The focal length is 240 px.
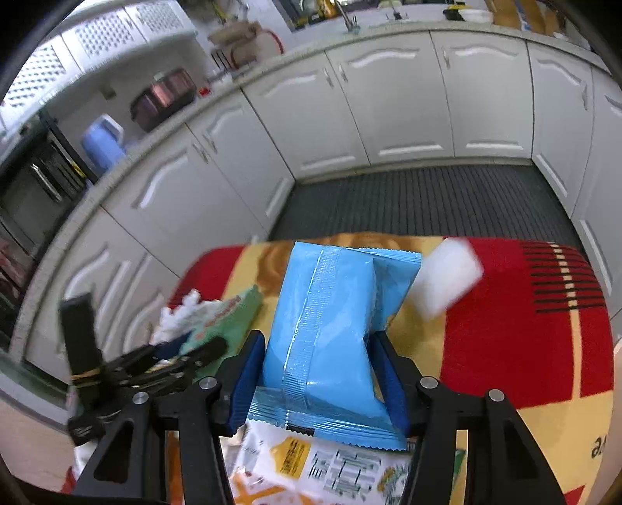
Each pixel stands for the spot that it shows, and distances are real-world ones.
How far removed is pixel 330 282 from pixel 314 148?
48.70 inches

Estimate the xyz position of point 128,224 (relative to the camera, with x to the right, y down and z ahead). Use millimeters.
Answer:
(-517, -145, 513)

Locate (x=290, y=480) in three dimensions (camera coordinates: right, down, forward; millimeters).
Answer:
(-13, 116, 98)

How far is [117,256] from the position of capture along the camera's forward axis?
1.601 ft

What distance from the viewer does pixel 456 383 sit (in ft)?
0.453

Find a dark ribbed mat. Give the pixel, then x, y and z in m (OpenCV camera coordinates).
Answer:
[428,202], at (0.500, -0.319, 0.923)

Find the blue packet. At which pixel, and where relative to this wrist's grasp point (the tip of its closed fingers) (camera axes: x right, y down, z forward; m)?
(331,330), offset (0.007, -0.013, -0.027)

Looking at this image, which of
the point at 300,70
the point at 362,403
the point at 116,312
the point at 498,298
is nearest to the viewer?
the point at 362,403

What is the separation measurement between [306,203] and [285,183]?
175 mm

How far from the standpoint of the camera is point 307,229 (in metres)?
1.106

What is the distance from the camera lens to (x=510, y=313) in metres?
0.144

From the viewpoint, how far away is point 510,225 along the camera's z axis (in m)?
0.692

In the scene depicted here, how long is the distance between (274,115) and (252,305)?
1.144 metres

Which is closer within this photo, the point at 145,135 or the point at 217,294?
the point at 217,294

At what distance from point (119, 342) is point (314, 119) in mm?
1199

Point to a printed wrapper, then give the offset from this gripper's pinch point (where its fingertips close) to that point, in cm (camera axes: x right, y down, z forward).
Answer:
(334, 466), offset (1.1, 6.7, -2.9)

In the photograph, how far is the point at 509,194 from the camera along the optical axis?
29.84 inches

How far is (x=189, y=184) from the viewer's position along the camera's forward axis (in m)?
0.706

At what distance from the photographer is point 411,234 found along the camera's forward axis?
86.9 centimetres

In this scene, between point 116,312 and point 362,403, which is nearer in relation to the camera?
point 362,403
